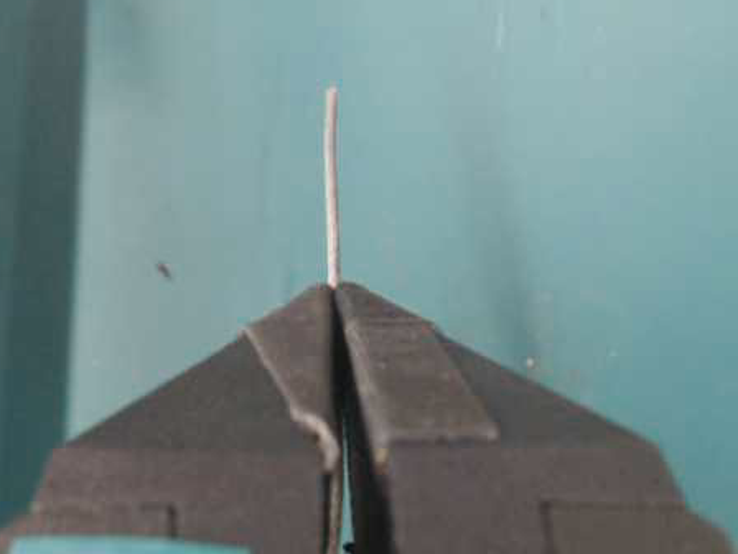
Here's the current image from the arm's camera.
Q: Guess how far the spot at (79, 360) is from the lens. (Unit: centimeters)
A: about 22.1 centimeters
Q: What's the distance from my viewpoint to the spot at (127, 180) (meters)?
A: about 0.234 meters
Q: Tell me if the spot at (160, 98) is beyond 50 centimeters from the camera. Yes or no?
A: no
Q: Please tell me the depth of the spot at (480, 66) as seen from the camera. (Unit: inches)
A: about 9.5 inches
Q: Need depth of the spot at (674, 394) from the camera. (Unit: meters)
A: about 0.218 meters
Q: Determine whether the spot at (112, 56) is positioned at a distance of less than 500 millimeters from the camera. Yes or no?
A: yes
